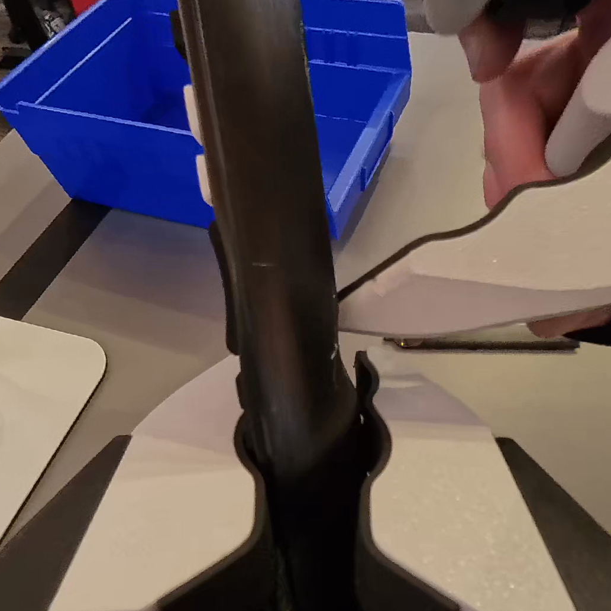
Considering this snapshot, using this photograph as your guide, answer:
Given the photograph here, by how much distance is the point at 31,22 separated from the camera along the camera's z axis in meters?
2.371

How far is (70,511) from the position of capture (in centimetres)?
7.2

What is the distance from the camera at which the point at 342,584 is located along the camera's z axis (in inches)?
3.46

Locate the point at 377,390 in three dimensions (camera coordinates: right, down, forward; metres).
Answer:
(0.016, 0.020, 0.103)

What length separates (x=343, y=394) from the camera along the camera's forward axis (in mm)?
87

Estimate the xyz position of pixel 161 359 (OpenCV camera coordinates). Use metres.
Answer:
(-0.109, 0.047, 0.362)

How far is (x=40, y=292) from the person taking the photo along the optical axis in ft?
1.379

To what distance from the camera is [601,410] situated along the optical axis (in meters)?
0.299

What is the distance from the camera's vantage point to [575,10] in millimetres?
142

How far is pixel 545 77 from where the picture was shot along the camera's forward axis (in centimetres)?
16.0

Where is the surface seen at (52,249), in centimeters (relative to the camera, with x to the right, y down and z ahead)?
(-23.1, -4.2, 45.4)

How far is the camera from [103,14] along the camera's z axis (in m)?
0.513
